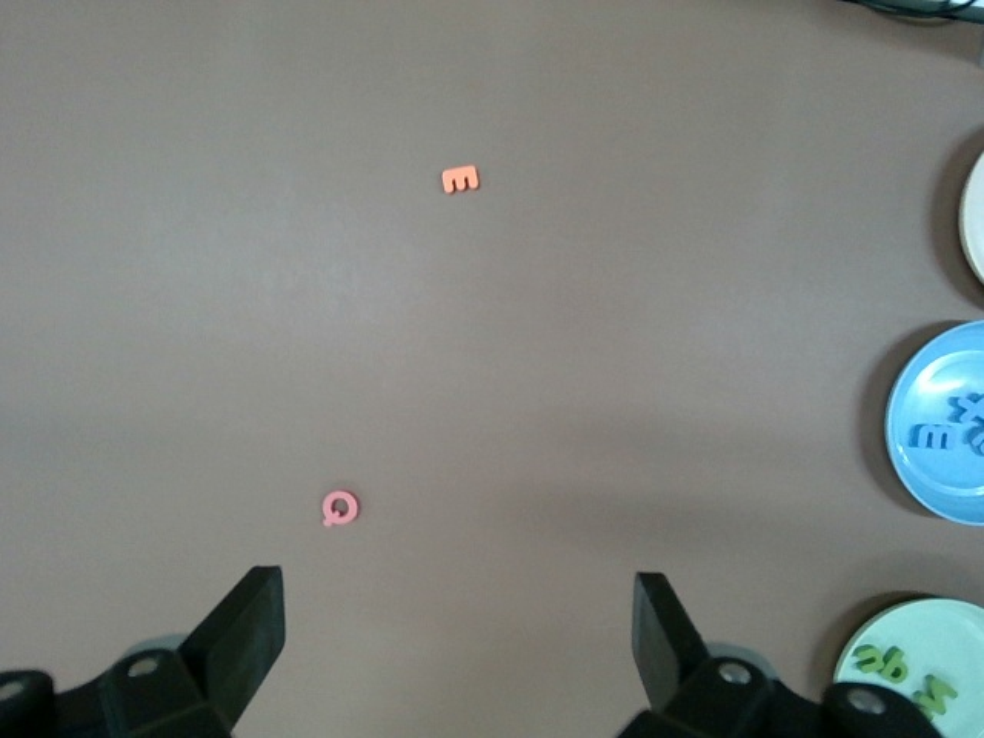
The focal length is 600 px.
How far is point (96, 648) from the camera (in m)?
0.58
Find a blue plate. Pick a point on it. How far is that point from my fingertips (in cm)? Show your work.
Where the fingertips would meet: at (459, 600), depth ≈ 16.4 cm
Blue plate: at (934, 418), depth ≈ 57.6 cm
Ahead = object depth - fingertip depth = 57.6 - 16.4 = 41.2 cm
Right of the fingertips ≈ 43.7 cm
Down from the fingertips ≈ -2.0 cm
Total distance = √(ahead² + right² + down²) = √(41.2² + 43.7² + (-2.0)²) = 60.1 cm
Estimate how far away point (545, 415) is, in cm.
57.6
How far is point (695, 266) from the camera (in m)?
0.57
